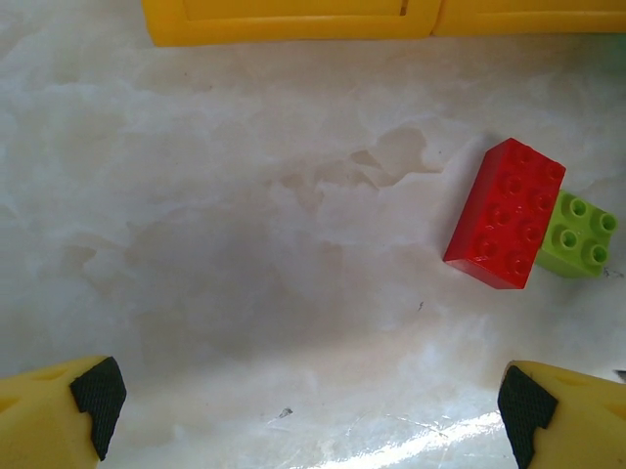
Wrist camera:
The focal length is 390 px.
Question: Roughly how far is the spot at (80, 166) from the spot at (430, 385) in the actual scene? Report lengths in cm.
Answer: 18.4

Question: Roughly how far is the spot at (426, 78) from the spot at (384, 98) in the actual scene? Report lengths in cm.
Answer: 2.6

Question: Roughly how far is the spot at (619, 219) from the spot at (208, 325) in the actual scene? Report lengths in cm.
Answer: 21.8

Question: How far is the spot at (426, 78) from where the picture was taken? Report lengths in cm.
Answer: 19.8

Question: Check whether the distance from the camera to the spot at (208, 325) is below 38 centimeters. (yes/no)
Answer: yes

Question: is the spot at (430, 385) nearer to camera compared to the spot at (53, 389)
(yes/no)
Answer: no

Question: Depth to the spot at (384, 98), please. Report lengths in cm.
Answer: 19.2

